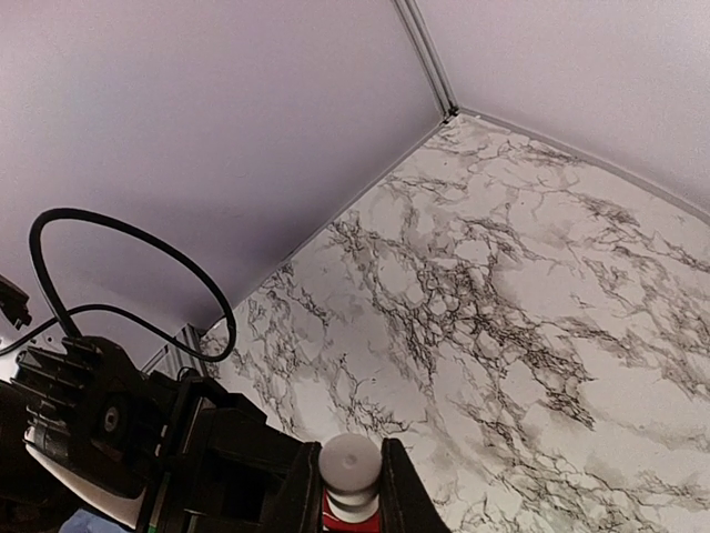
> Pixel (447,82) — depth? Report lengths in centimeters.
73.0
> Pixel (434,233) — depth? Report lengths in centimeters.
57.9
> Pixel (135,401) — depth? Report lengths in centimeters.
9.8
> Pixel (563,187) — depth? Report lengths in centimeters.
50.9
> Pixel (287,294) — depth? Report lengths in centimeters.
65.9
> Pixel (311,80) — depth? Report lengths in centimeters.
62.2
